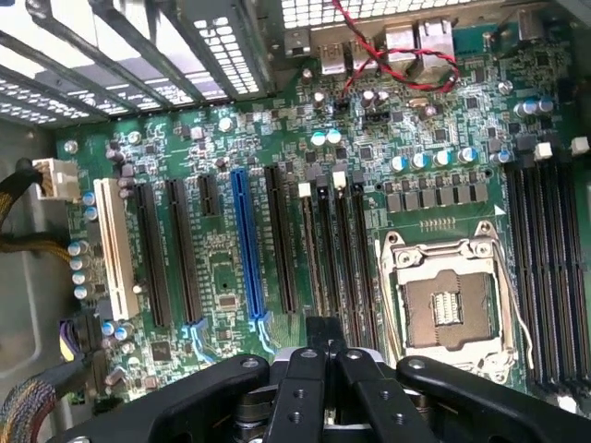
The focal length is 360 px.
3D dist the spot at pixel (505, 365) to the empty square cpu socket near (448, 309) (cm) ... 4.9
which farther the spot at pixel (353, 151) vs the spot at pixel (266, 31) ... spot at pixel (353, 151)
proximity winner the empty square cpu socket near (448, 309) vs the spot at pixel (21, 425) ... spot at pixel (21, 425)
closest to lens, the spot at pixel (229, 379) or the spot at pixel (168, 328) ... spot at pixel (229, 379)
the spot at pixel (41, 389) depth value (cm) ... 16.2
